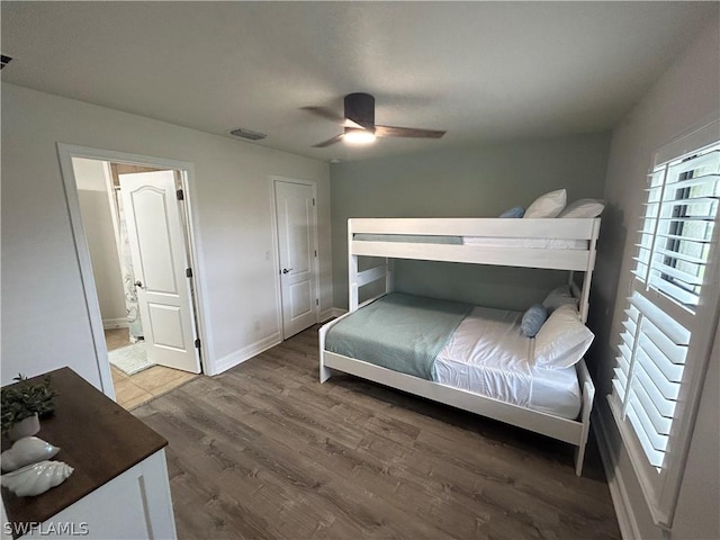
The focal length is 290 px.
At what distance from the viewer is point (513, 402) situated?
2020mm

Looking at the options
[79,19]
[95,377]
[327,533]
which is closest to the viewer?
[79,19]

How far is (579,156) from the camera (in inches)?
115

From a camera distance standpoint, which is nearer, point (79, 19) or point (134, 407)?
point (79, 19)

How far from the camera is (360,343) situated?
2596 millimetres

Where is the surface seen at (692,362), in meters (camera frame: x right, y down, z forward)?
(1.21, 0.34, 1.07)

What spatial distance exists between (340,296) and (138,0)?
3.93 metres

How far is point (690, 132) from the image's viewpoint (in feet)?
4.31

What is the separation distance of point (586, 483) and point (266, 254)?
3.40 meters

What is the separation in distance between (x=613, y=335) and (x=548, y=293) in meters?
1.18

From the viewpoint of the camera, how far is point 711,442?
3.10 ft

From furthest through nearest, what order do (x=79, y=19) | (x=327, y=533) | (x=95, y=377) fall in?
(x=95, y=377) → (x=327, y=533) → (x=79, y=19)

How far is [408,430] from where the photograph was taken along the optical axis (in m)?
2.27

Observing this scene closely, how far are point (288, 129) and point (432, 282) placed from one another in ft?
8.08

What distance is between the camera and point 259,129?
8.73ft

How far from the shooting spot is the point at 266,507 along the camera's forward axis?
1673 millimetres

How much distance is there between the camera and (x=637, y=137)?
2.04m

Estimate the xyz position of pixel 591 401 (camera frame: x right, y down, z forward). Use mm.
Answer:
(1402, 795, 1776)

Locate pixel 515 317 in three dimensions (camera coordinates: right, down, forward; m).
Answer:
(1.59, 0.49, 2.99)

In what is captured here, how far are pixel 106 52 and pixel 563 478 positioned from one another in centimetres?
346

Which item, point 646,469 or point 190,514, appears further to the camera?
point 190,514

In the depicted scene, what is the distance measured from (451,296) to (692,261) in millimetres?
2695

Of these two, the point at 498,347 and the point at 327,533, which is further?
the point at 498,347
